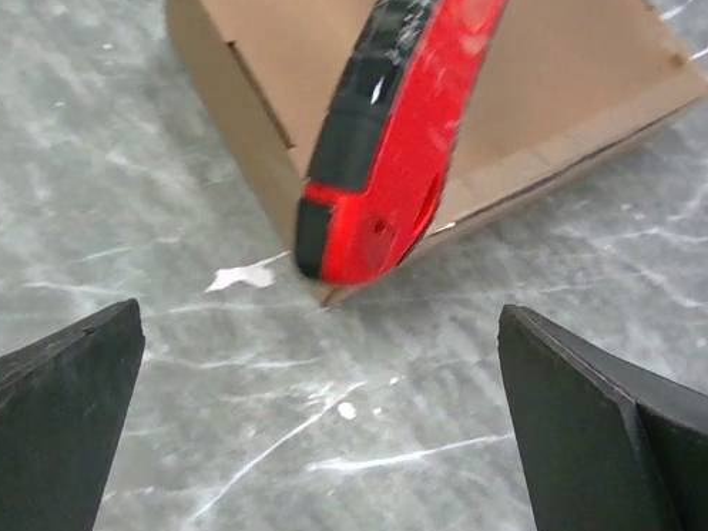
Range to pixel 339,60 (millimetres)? 292
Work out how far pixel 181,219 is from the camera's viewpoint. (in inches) 12.3
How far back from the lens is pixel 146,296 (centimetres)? 29.4
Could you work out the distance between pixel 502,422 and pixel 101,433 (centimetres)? 23.9
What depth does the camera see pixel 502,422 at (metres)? 0.323
